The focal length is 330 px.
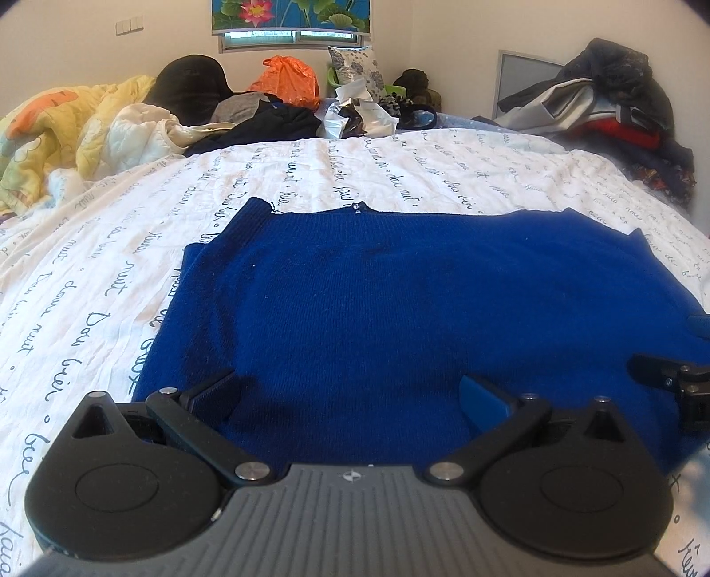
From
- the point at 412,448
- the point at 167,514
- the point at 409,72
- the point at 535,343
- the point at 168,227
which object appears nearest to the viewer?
the point at 167,514

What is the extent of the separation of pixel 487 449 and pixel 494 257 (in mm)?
177

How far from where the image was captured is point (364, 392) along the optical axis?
0.14 m

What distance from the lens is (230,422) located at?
0.411 feet

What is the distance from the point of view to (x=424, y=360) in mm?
152

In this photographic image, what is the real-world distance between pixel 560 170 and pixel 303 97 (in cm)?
109.1

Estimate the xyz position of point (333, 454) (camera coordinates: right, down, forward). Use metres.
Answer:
(-0.006, 0.060, 0.117)

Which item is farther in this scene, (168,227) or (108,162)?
(108,162)

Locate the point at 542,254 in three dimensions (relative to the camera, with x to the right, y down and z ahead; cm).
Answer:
(15.2, -3.4, 22.8)

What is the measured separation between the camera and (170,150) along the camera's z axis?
1.781 feet

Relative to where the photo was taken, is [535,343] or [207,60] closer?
[535,343]

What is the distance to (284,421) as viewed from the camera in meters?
0.13

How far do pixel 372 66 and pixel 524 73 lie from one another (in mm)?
1096

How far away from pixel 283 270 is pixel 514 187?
1.121 feet

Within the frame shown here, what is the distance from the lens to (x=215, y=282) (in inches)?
7.59

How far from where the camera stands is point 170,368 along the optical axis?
138 millimetres

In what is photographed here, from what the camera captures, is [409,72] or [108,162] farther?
[409,72]

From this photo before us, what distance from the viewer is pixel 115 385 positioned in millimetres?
143

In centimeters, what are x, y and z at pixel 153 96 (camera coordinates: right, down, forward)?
(-49.9, -51.0, 61.3)

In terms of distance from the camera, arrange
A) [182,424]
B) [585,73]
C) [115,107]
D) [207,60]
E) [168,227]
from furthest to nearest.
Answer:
[585,73]
[207,60]
[115,107]
[168,227]
[182,424]

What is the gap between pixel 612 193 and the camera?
434 millimetres

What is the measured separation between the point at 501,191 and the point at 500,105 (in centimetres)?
193.3

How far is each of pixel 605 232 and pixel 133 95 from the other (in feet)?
3.20
